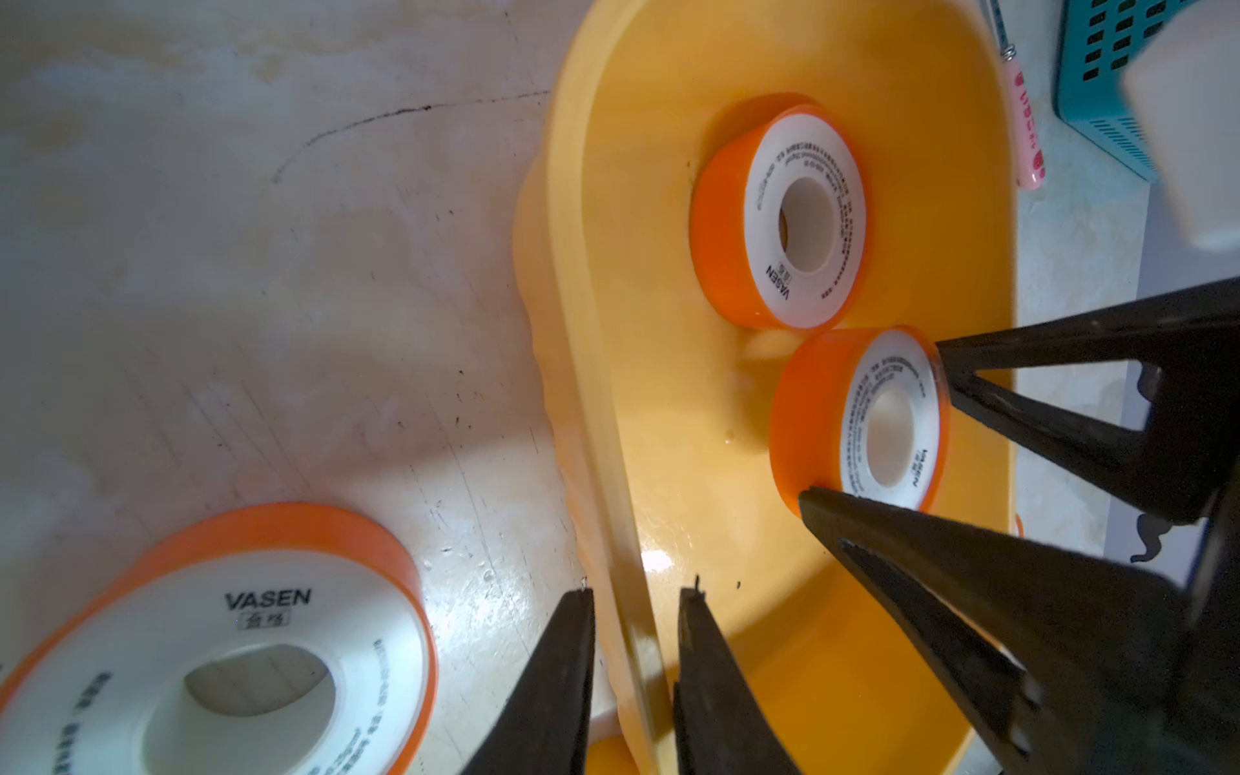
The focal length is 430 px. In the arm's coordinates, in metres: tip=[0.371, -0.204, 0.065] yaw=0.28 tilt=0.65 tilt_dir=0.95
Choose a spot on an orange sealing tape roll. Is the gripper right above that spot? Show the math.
Orange sealing tape roll: at (863, 410)
Spot straight below the gripper: (624, 618)
Offset right in the image ~ 0.086 m
Offset up in the image ~ 0.036 m
Image right, in the arm's axes = (cos(yaw), sin(yaw)) = (cos(0.28), sin(0.28)) = (0.961, 0.276)
Image up, in the arm's axes = (-sin(yaw), cos(yaw)) = (-0.276, 0.961)
Move = offset right * image right + offset up * image up = 0.086 * (0.961, 0.276) + 0.036 * (-0.276, 0.961) = (0.073, 0.058) m
Goal = tip + move = (0.371, -0.204) + (0.073, 0.058) = (0.444, -0.146) m
Length of the move = sqrt(0.073**2 + 0.058**2) = 0.093 m
Lined up (within 0.02 m)? 0.093 >= 0.02, so no
